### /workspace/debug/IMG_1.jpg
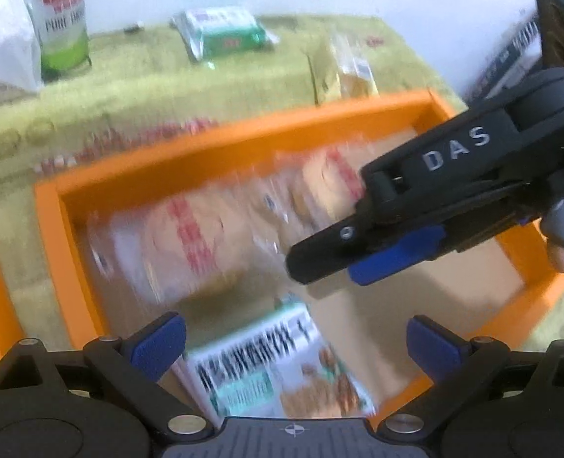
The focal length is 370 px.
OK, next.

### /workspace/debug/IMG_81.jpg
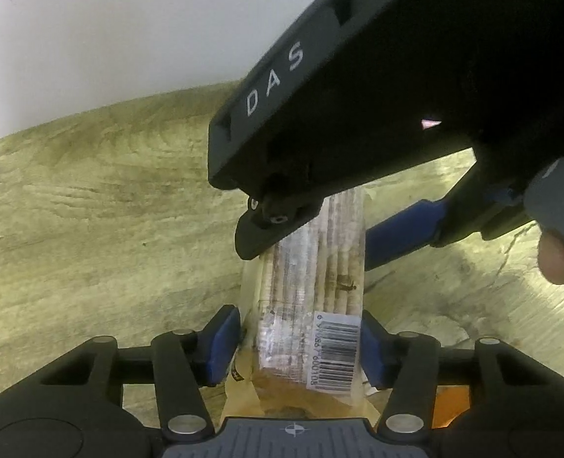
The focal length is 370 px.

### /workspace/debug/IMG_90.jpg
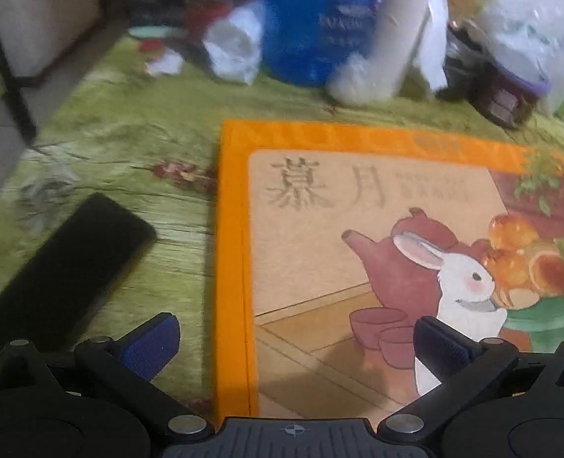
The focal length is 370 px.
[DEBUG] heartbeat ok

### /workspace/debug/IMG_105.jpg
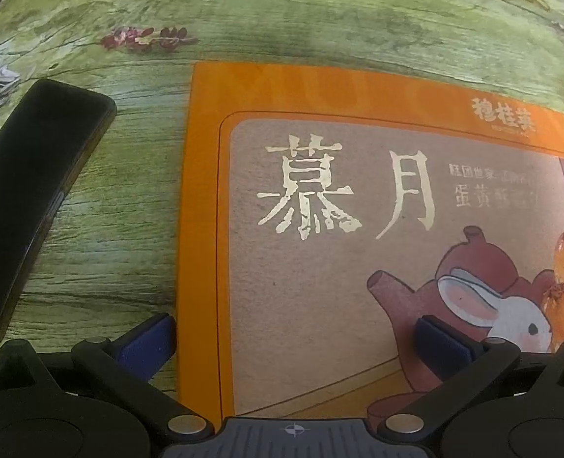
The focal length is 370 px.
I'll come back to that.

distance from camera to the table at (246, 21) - 24.4cm.
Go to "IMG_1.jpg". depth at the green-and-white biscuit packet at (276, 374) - 19.3cm.
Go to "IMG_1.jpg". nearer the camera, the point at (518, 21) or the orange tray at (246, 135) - The orange tray at (246, 135).
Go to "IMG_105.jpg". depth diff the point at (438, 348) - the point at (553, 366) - 4.9cm.
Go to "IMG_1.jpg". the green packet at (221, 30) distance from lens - 35.7cm.
